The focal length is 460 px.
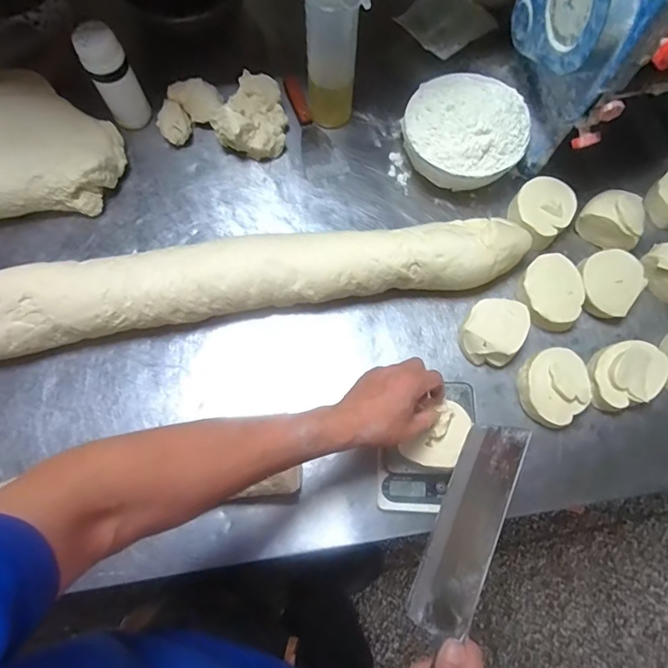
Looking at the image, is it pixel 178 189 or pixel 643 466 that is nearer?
pixel 643 466

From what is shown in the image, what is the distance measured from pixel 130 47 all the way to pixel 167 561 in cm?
86.5

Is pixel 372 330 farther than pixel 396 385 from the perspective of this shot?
Yes

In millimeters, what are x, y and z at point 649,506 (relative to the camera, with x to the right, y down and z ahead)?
(976, 533, 1432)

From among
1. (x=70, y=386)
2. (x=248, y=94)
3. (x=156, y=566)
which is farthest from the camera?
(x=248, y=94)

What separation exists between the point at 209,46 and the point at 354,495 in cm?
85.3

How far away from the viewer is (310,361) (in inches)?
27.95

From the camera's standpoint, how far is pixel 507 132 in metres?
0.697

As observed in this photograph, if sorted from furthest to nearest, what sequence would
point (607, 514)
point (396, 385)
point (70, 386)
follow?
point (607, 514) > point (70, 386) > point (396, 385)

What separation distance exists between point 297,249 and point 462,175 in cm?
27.9

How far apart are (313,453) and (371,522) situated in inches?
9.96

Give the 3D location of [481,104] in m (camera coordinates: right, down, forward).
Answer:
(0.219, -0.340, 0.688)

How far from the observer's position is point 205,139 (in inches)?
31.20

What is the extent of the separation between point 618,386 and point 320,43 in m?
0.652

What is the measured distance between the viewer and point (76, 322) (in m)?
0.633

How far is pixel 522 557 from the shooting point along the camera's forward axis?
4.558ft

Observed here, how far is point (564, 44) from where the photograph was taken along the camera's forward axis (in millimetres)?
589

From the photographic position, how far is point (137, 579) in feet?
1.999

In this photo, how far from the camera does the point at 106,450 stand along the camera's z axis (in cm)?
32.1

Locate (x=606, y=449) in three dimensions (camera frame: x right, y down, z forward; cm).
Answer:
(38.9, 16.5, 66.2)

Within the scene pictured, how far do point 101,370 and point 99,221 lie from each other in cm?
25.7

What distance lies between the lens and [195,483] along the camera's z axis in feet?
1.180

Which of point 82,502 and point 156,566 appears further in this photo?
point 156,566
